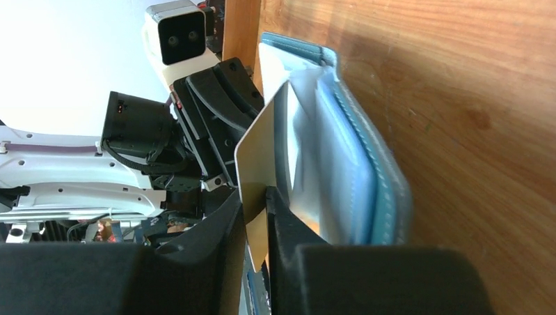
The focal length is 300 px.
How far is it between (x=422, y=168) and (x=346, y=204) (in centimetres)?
3.6

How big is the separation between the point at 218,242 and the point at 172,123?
261 millimetres

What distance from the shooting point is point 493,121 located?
87mm

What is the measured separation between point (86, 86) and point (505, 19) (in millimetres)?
841

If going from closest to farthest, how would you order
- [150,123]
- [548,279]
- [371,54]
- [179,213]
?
[548,279]
[371,54]
[150,123]
[179,213]

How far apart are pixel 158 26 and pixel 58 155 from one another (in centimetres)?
21.9

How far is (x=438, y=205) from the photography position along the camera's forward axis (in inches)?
4.18

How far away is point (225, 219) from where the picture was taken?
9.7 cm

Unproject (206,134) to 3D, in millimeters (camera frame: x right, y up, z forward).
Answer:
(-59, 19, 245)

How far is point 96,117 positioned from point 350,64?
0.782 metres

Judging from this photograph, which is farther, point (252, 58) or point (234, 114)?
point (252, 58)

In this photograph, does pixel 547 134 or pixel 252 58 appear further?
pixel 252 58

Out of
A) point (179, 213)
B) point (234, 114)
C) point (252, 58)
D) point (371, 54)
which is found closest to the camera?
point (371, 54)

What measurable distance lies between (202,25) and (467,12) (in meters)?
0.206

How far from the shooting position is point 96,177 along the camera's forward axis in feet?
1.184

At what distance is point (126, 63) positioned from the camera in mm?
712

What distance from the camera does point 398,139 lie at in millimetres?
127

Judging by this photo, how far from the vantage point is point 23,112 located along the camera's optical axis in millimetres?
712

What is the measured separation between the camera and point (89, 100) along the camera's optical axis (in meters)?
0.734

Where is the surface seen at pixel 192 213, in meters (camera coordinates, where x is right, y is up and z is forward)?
(-0.152, -0.099, 0.528)

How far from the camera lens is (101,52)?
69.0 centimetres

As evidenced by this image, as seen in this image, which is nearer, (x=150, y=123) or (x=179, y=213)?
(x=150, y=123)

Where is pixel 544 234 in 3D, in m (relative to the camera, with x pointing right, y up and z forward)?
(0.065, -0.019, 0.074)
